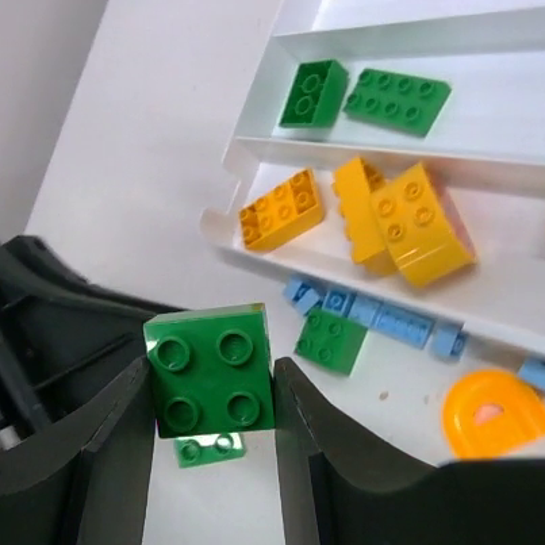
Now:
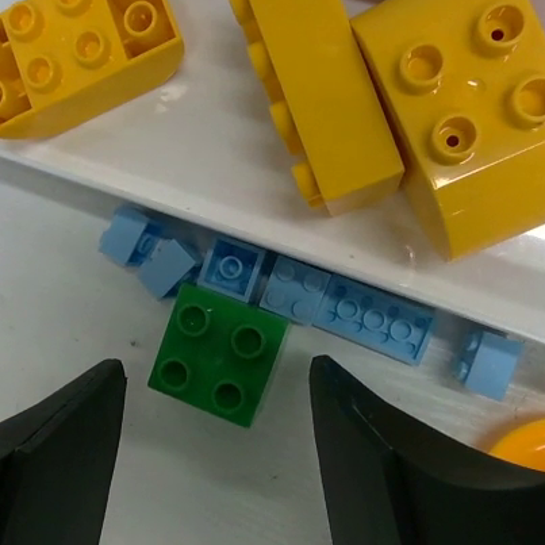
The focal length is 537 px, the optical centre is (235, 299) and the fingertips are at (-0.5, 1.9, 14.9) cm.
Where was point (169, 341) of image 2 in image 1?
[303, 331]
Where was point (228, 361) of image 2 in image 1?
[325, 338]
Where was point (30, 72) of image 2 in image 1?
[261, 223]
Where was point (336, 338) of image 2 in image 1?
[385, 336]
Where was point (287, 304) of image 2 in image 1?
[359, 317]
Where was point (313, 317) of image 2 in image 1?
[371, 323]
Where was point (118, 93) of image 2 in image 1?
[297, 229]
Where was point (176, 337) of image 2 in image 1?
[306, 329]
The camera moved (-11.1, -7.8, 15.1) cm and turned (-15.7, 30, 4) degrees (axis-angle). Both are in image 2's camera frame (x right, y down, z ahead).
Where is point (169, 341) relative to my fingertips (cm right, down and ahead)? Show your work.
In image 1: (303, 331)
Lens distortion: small
Corrected for the turn = (303, 331) rotated by (15.7, -30, -4) degrees = (2, 181)
Shift in x = 2 - 169 = -167 px
Pixels from centre = 2 - 235 = -233 px
Depth = (focal length * move right - pixels from centre * move ahead) / shift = (537 * (-11.1) - (-233) * 15.1) / (-167) = (-5960.7 - (-3518.3)) / (-167) = -2442.4 / (-167) = 14.6 cm
Right of the camera = (x - centre x) * depth / focal length = (169 - 235) * 14.6 / 537 = -1.8 cm
Down from the camera = (y - centre y) * depth / focal length = (341 - 299) * 14.6 / 537 = 1.1 cm
From the fingertips = (right, down, depth) - fingertips = (-1.8, 1.1, 14.6) - (-0.5, 1.9, 14.9) = (-1.3, -0.8, -0.3) cm
Between the fingers? yes
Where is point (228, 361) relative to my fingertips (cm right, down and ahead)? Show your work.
In image 1: (325, 338)
Lens distortion: small
Corrected for the turn = (325, 338) rotated by (15.7, -30, -4) degrees = (29, 188)
Shift in x = 29 - 228 = -199 px
Pixels from centre = 29 - 235 = -206 px
Depth = (focal length * move right - pixels from centre * move ahead) / shift = (537 * (-11.1) - (-206) * 15.1) / (-199) = (-5960.7 - (-3110.6)) / (-199) = -2850.1 / (-199) = 14.3 cm
Right of the camera = (x - centre x) * depth / focal length = (228 - 235) * 14.3 / 537 = -0.2 cm
Down from the camera = (y - centre y) * depth / focal length = (361 - 299) * 14.3 / 537 = 1.7 cm
From the fingertips = (right, down, depth) - fingertips = (-0.2, 1.7, 14.3) - (-0.5, 1.9, 14.9) = (0.3, -0.2, -0.6) cm
Between the fingers? yes
